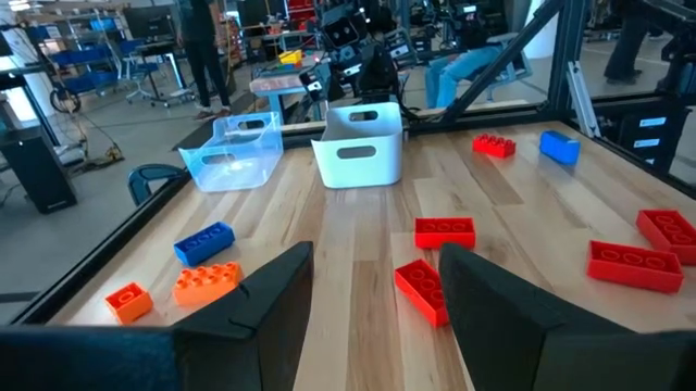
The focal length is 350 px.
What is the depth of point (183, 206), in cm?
56.5
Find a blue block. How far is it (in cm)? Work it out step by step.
Location: (213, 239)
Endpoints: (178, 258), (231, 231)
Size in the image = sqrt((231 - 178)**2 + (258 - 231)**2) = 59 px
Real size ~ 6.7 cm
Distance from the camera = focal length * real size / size in the image = 350 * 6.7 / 59 = 39.7 cm
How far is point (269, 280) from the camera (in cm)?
7.8
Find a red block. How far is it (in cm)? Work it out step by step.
Location: (626, 265)
Endpoints: (632, 286), (638, 248)
Size in the image = sqrt((638 - 632)**2 + (286 - 248)**2) = 38 px
Real size ~ 3.6 cm
Distance from the camera = focal length * real size / size in the image = 350 * 3.6 / 38 = 33.2 cm
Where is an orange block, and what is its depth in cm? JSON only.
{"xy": [128, 303], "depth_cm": 34.1}
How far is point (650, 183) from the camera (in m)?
0.453
